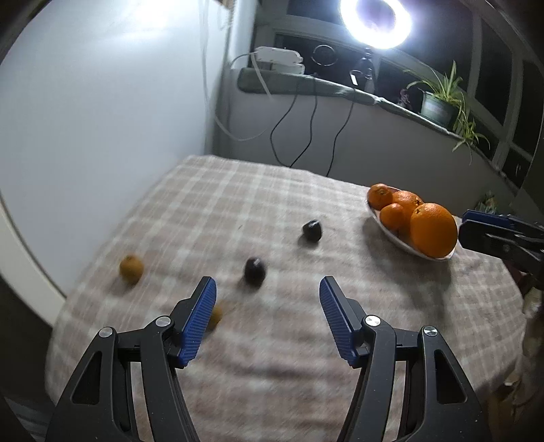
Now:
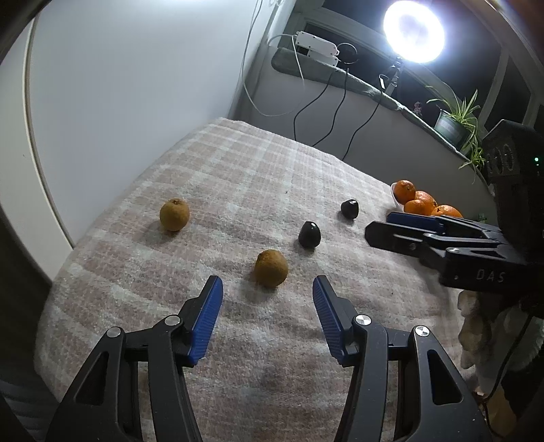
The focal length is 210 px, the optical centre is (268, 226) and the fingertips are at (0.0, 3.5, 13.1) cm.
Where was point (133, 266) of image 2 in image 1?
[103, 313]
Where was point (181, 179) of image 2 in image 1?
[142, 231]
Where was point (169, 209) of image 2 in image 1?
[124, 266]
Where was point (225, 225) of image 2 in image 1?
[175, 272]
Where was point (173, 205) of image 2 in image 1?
[126, 261]
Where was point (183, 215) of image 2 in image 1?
[135, 269]
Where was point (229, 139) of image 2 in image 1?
[192, 179]
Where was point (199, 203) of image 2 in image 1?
[154, 254]
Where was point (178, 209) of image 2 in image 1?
[130, 264]
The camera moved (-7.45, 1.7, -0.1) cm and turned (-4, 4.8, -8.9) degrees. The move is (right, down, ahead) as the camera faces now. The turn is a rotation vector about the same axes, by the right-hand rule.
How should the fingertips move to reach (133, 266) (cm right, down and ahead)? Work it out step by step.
Match in image 1: (103, 313)
Lens distortion: too large to triangulate
Depth: about 12.7 cm
Right of the camera: about -9.8 cm
Down from the camera: about 2.9 cm
Offset = (right, down, depth) - fingertips = (-9.8, 2.9, 12.7) - (0.0, 3.5, 13.1) = (-9.8, -0.6, -0.4) cm
Between the fingers? no
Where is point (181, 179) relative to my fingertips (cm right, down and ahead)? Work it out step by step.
Match in image 1: (142, 231)
Lens distortion: too large to triangulate
Depth: about 20.9 cm
Right of the camera: about -9.4 cm
Down from the camera: about -5.1 cm
Offset = (right, down, depth) - fingertips = (-9.4, -5.1, 20.9) - (0.0, 3.5, 13.1) = (-9.4, -8.6, 7.8) cm
Between the fingers? no
